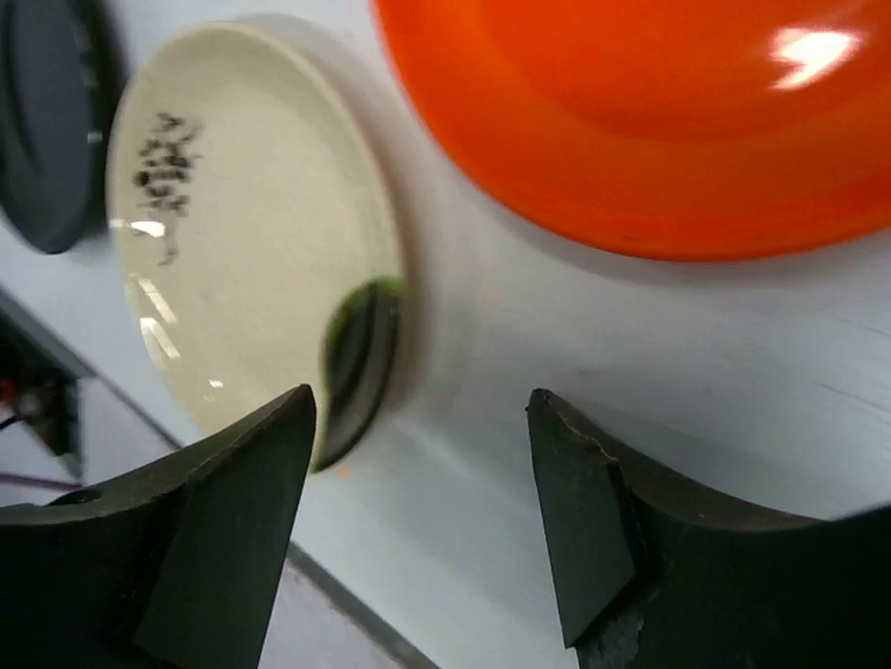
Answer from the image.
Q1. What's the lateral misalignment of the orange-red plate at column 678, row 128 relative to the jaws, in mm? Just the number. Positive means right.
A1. 52

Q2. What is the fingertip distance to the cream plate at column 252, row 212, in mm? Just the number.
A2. 101

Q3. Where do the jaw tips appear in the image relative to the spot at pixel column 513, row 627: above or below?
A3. above

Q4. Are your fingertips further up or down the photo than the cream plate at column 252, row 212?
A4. down

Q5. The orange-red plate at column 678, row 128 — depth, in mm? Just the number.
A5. 107

